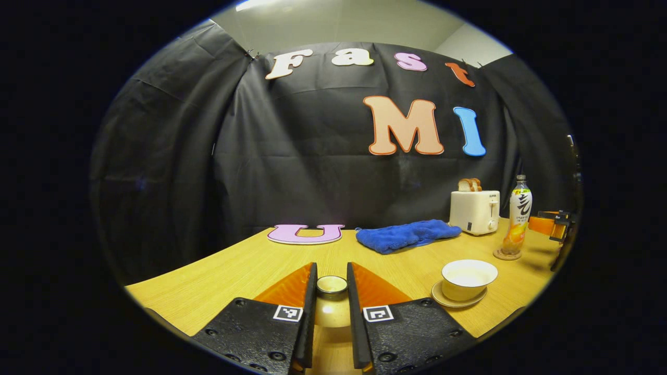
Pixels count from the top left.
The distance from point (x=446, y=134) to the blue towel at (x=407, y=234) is 620 mm.
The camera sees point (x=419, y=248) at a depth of 421 mm.
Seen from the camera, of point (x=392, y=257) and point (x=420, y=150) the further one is point (x=420, y=150).
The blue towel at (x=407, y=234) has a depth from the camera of 435 mm.
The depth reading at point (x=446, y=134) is 654 mm.
